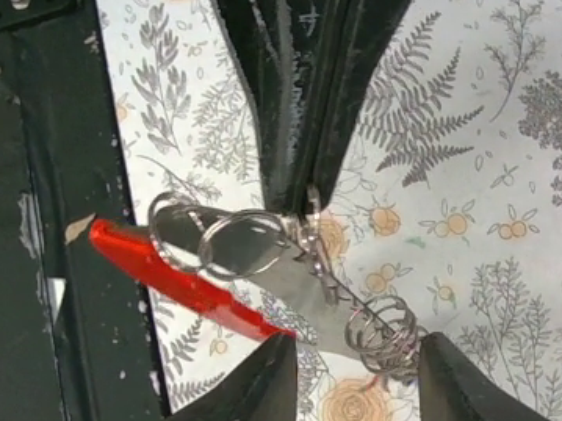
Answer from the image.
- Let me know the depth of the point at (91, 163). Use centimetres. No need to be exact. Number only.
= 47
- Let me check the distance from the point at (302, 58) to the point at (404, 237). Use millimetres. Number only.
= 258
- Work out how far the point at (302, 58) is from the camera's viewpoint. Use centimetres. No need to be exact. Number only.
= 17
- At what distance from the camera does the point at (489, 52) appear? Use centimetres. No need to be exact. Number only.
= 43
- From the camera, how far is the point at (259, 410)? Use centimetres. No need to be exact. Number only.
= 10
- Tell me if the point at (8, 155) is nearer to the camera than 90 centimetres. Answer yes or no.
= Yes
